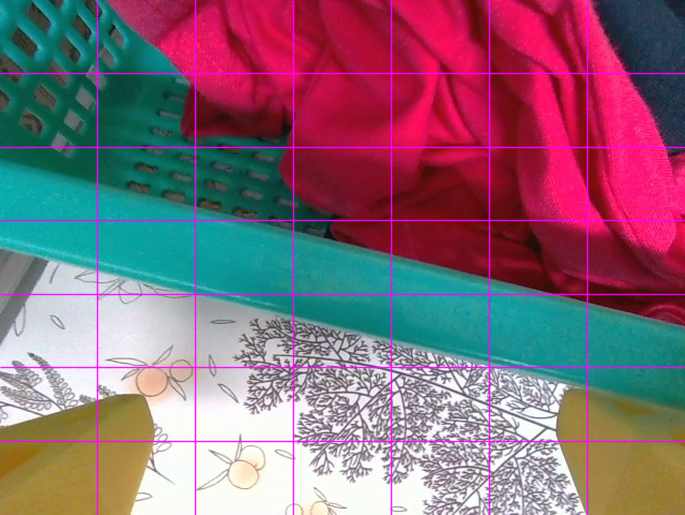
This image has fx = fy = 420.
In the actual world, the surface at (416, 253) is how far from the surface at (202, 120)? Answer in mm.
105 mm.
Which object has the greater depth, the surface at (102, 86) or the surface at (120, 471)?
The surface at (102, 86).
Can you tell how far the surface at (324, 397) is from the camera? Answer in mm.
159 mm.
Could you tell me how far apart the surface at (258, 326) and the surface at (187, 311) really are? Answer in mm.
28 mm.
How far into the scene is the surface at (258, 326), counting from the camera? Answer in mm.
164 mm.
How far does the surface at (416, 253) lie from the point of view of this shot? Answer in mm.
152 mm.
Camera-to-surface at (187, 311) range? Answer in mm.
163 mm.
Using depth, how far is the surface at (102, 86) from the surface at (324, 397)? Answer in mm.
164 mm.
